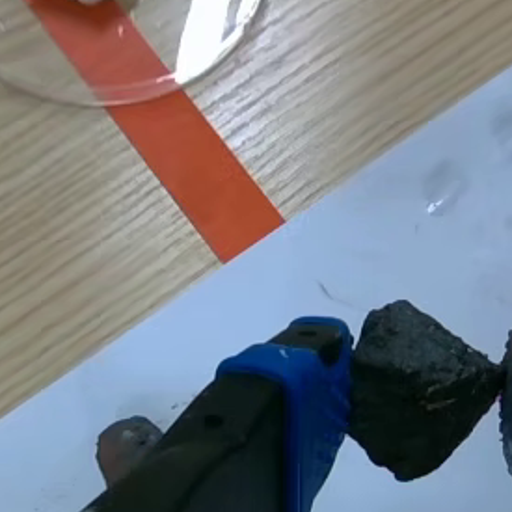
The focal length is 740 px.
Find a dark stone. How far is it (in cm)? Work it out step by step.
Location: (423, 386)
Endpoints: (365, 449), (449, 333)
Span in the image = √((449 − 365)² + (449 − 333)²) = 143 px
Physical span ≈ 2.9 cm
Depth = focal length × physical span / span in the image = 740 × 2.9 / 143 = 15.0 cm
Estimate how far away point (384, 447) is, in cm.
14.9
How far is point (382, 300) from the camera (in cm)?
18.8
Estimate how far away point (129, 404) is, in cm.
17.6
